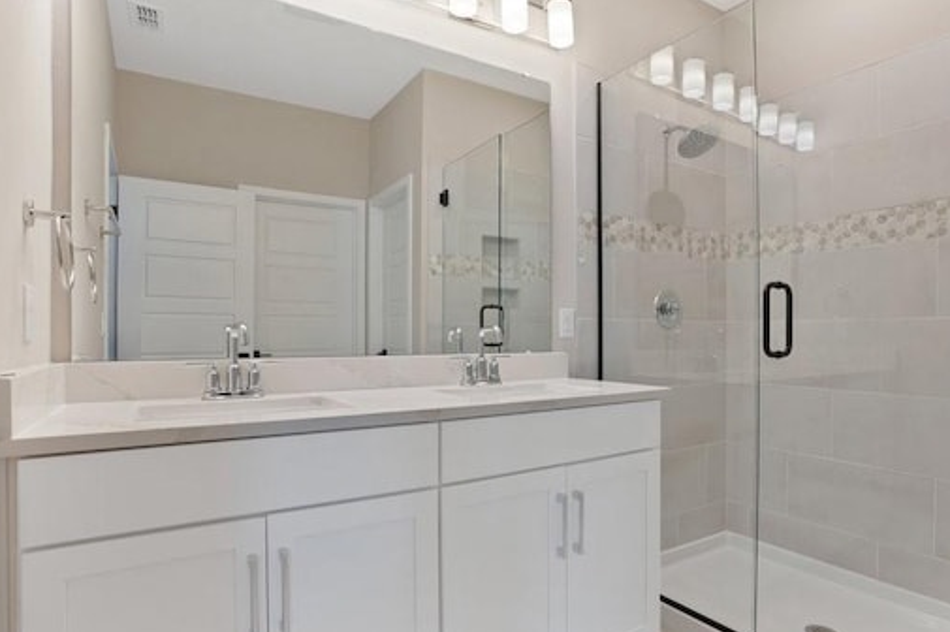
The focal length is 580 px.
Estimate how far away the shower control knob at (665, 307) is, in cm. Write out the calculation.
Endpoints: (667, 289), (667, 329)
Real span ≈ 17.1 cm
Span in pixels = 329 - 289 = 40 px
Distance = focal length * real span / span in pixels = 580 * 17.1 / 40 = 247.9 cm
